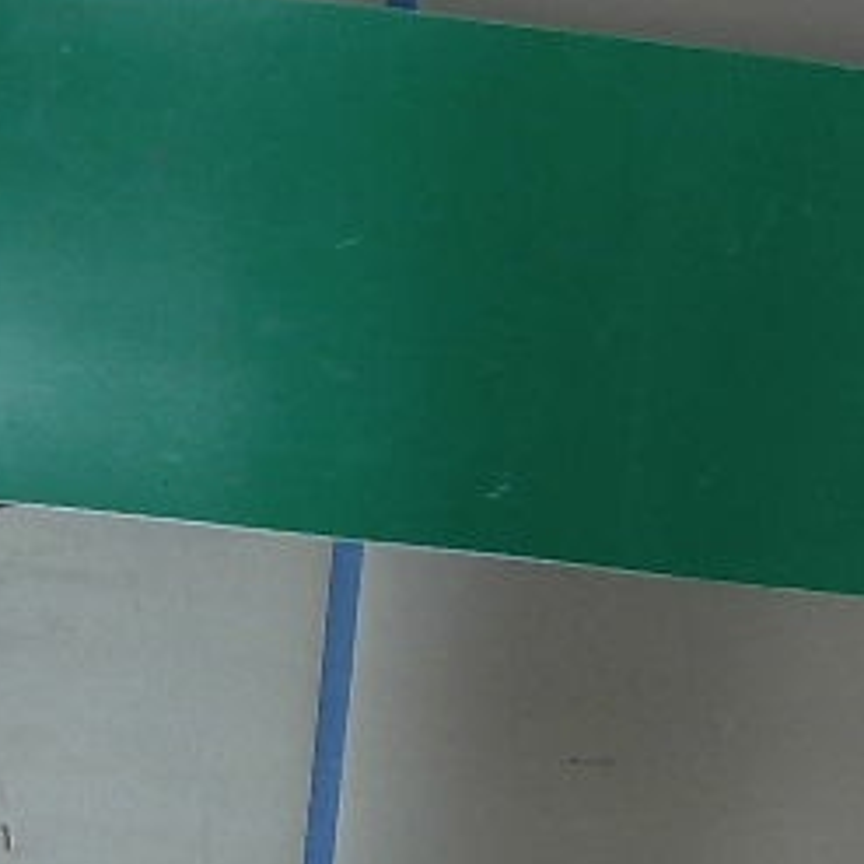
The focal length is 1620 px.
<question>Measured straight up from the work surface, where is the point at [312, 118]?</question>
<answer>7.0 centimetres</answer>
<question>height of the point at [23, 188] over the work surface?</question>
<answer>7.1 centimetres</answer>
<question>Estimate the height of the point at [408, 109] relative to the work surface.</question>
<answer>7.0 centimetres</answer>
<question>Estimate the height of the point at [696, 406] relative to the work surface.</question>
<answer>7.0 centimetres</answer>
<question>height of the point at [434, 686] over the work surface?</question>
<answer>0.0 centimetres</answer>
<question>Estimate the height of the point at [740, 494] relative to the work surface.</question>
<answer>7.1 centimetres</answer>
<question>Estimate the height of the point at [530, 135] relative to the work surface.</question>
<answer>7.0 centimetres</answer>
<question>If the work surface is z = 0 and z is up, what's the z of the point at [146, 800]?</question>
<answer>0.0 centimetres</answer>
